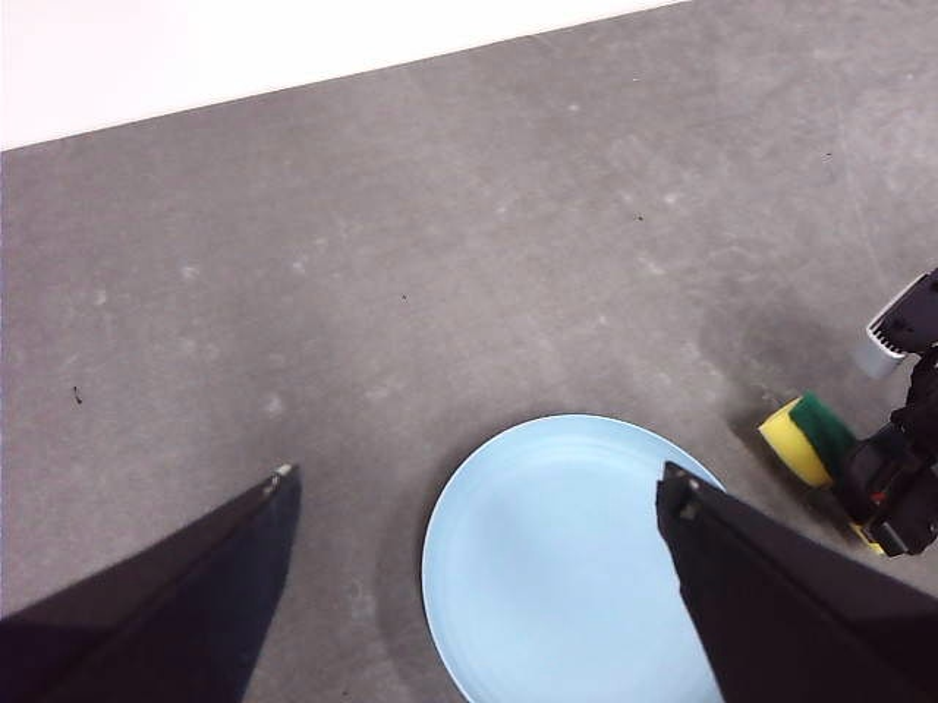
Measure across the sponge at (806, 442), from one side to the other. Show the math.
Real span ≈ 4.5 cm
Opposite edges: (785, 464), (835, 414)
Apparent span = √((835 − 785)² + (464 − 414)²) = 71 px
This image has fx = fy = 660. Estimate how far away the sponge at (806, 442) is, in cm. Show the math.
Depth = focal length × real span / apparent span = 660 × 4.5 / 71 = 41.8 cm
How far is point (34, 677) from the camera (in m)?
0.06
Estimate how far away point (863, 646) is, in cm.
7.3
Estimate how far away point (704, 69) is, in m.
0.74
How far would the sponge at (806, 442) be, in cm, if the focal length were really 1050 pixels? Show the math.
Depth = focal length × real span / apparent span = 1050 × 4.5 / 71 = 66.5 cm
